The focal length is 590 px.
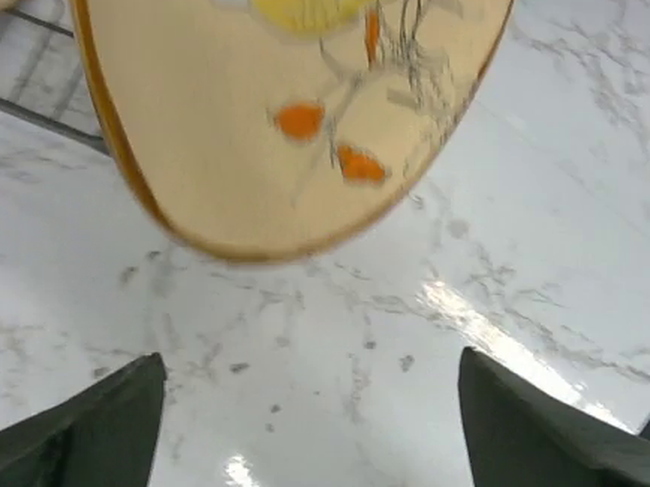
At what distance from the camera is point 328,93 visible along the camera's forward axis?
0.700 ft

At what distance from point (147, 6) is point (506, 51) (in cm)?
33.4

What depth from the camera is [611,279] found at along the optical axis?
15.06 inches

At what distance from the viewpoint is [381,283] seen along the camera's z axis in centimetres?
37.5

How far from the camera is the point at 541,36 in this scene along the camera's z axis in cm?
42.1

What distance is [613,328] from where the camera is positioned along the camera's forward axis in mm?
375

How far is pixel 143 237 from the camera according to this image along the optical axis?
1.229 feet

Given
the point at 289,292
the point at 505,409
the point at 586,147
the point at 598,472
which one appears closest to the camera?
the point at 598,472

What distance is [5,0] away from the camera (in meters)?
0.371

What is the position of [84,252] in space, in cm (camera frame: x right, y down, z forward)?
(-15.3, 0.6, 37.1)

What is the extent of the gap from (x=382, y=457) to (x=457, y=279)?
122mm

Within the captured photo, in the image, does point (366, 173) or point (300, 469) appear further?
point (300, 469)

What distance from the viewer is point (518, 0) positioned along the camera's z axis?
42.7 cm

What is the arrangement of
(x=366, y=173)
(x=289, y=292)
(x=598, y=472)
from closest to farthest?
(x=598, y=472) < (x=366, y=173) < (x=289, y=292)

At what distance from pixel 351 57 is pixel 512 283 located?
0.718 feet

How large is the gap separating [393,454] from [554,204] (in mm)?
194

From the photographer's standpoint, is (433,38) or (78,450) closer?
(78,450)

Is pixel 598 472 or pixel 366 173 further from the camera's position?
pixel 366 173

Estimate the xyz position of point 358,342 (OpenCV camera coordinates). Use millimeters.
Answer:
(21, 62, 365)

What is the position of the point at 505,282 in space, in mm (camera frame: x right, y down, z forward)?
(116, 25, 379)

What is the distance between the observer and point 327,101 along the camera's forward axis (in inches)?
8.43

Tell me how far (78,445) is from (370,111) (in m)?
0.173

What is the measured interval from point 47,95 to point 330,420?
0.283m
